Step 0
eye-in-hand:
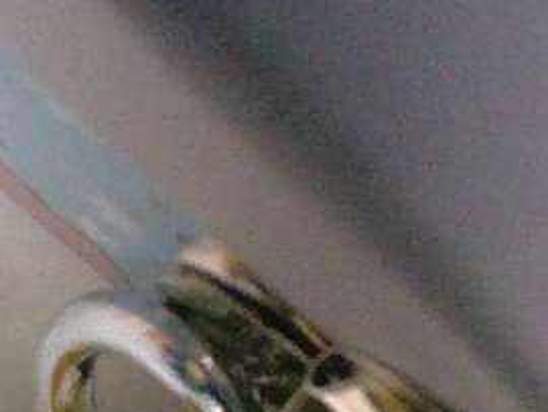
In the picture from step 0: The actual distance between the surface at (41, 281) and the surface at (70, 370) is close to 2.1 cm.
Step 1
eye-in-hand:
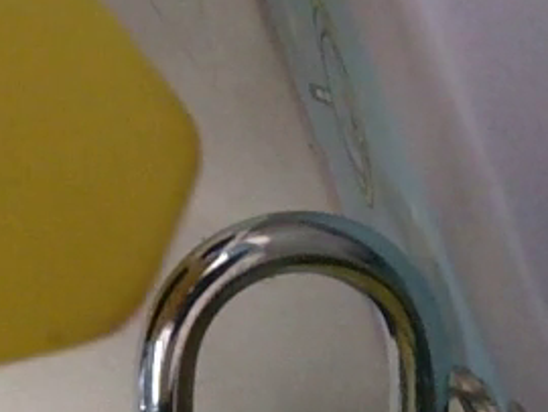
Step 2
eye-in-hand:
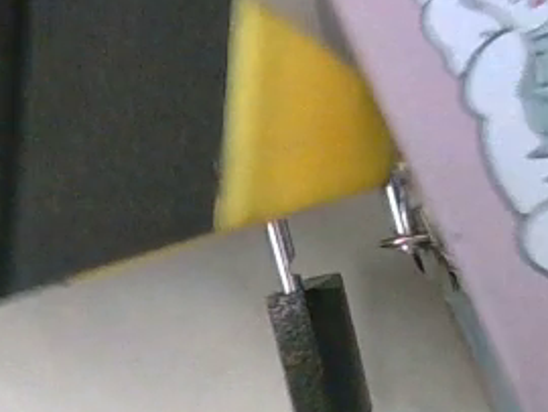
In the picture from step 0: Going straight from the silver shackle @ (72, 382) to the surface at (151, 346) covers 1.3 cm.
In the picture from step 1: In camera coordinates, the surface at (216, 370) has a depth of 11.8 cm.
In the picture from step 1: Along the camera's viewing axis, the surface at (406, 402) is 6.9 cm out.
